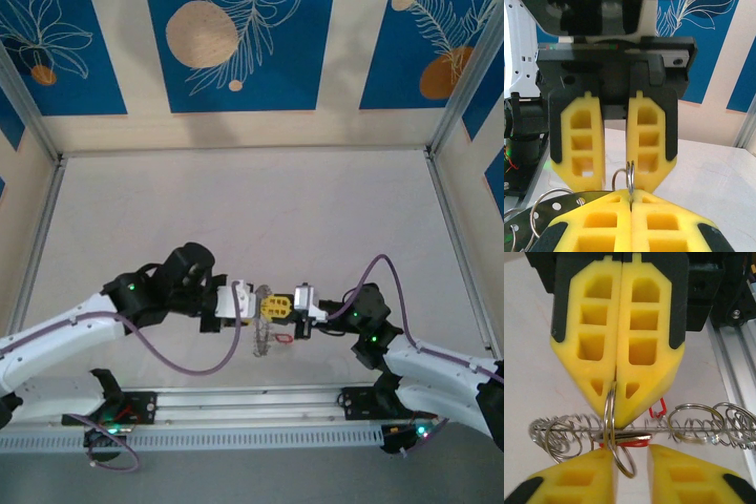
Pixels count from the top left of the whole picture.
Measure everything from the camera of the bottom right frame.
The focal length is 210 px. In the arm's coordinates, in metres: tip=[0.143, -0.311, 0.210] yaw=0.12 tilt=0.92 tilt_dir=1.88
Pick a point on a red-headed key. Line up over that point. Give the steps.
Red-headed key: pixel (627, 440)
Spot straight below the gripper: (670, 468)
Gap right in the picture ≈ 0.000 m
Gap up in the picture ≈ 0.005 m
Picture right, in the arm's axes = (cos(yaw), sin(yaw)) = (cos(0.12), sin(0.12)) = (0.993, 0.120)
Picture up, in the arm's axes = (-sin(yaw), cos(yaw)) = (-0.120, 0.993)
Move = gap right · picture right + gap up · picture up = 0.000 · (0.993, 0.120) + 0.005 · (-0.120, 0.993) = (-0.001, 0.005) m
New position = tip + move = (0.143, -0.311) + (-0.001, 0.005) = (0.142, -0.306) m
Length of the move = √((-0.001)² + 0.005²) = 0.005 m
Lined up before moving (within 0.02 m)? 0.005 < 0.02, so yes
